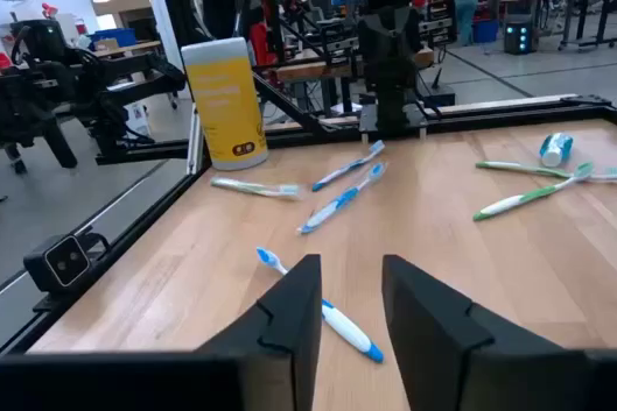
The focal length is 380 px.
Operator: What's the forward offset of the blue toothbrush at column 341, row 202 from the fingertips along the tool axis in cm?
Robot: 37.0
